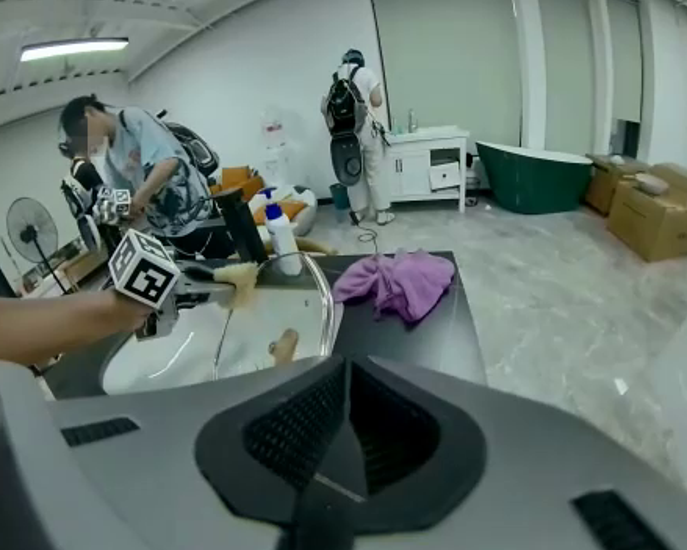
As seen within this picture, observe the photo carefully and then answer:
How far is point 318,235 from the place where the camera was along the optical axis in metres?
2.342

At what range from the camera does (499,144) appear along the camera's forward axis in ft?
7.002

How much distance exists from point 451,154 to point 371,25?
165.7cm

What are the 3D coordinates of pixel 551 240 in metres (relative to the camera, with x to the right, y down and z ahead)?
(1.706, -0.230, 1.534)

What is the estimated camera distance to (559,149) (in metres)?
1.905

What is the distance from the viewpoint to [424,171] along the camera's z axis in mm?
2039

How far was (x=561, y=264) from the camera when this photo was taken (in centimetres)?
132.4

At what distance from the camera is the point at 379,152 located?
1.831 m

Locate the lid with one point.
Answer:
(285, 306)

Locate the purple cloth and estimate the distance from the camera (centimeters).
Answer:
(392,282), 33.3 centimeters

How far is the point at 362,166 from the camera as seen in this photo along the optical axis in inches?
75.33

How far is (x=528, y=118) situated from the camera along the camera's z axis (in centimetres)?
178.0

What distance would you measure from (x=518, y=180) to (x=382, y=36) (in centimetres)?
209.1

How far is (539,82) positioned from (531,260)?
1.978 metres

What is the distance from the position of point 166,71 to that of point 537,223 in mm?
5226

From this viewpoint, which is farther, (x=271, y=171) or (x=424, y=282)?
(x=271, y=171)

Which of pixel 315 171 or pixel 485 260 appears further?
pixel 315 171

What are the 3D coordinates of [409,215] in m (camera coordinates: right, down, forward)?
(0.675, -0.602, 2.311)

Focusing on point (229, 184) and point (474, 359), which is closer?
point (474, 359)
